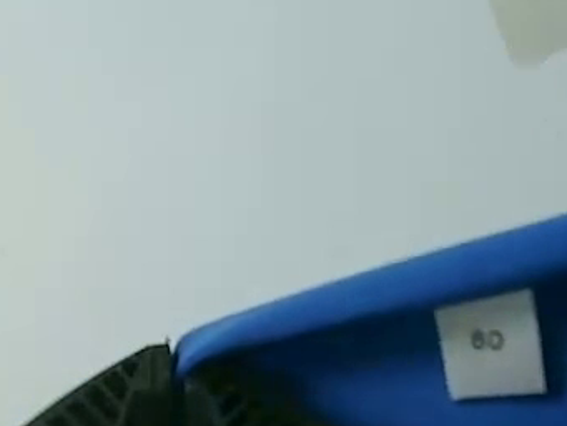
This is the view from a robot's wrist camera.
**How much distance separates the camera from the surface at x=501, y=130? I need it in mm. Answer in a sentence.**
In this image, the depth of the surface at x=501, y=130 is roughly 500 millimeters.

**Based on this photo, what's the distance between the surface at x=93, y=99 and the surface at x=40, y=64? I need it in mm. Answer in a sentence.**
In the real scene, the surface at x=93, y=99 and the surface at x=40, y=64 are separated by 43 millimeters, point to point.

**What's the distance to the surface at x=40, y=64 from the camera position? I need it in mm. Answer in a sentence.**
Measured from the camera, the surface at x=40, y=64 is 508 millimeters away.

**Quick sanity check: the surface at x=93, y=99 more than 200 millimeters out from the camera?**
yep

